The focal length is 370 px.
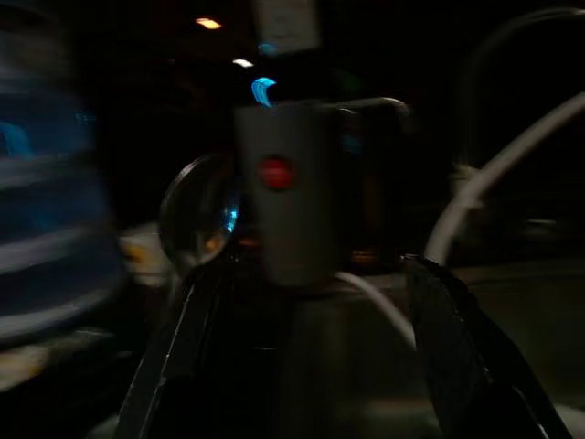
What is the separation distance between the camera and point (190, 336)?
0.07m

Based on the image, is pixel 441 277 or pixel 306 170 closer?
pixel 441 277

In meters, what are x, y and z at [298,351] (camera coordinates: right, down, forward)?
(0.011, 0.185, 0.465)

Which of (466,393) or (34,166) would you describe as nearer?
(466,393)

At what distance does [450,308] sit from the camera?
79 mm

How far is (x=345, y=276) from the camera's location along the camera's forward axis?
0.53 m

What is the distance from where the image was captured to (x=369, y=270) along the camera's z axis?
0.54 m

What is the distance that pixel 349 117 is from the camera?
0.48m

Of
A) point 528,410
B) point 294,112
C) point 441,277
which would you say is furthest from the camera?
point 294,112

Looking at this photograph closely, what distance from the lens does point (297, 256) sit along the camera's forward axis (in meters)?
0.48

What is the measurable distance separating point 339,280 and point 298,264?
0.08 meters

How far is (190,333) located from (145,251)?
0.54 metres

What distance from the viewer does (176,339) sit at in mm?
69

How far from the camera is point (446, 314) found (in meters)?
0.08

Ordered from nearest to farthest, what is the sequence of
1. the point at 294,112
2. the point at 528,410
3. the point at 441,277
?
the point at 528,410
the point at 441,277
the point at 294,112

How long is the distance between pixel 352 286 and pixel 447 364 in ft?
1.53

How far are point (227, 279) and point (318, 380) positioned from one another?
0.41m

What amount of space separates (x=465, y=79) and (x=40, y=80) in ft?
1.78

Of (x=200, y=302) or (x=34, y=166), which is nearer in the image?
(x=200, y=302)

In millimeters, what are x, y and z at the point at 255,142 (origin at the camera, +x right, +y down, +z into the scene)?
(-42, -79, 454)

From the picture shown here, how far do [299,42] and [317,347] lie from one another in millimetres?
429

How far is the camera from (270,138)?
44.4 centimetres

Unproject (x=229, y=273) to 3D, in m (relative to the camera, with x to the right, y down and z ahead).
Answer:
(-0.015, 0.016, 0.091)
